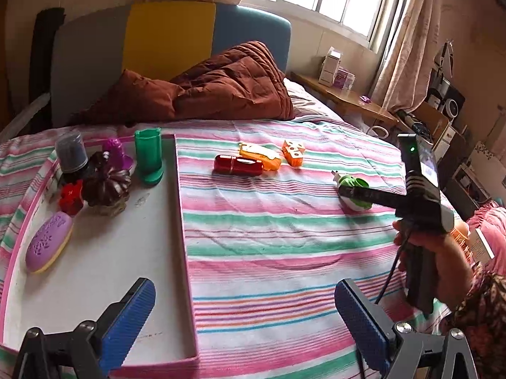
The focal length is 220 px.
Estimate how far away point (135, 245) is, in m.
0.20
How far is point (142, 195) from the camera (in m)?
0.25
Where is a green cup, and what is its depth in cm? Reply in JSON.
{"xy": [147, 140], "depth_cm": 24.3}
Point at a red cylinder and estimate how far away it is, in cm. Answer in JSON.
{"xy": [225, 164], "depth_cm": 30.7}
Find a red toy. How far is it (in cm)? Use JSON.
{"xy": [71, 203], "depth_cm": 20.4}
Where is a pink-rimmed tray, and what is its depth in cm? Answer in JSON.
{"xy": [107, 253], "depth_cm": 18.9}
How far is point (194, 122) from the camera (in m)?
0.42
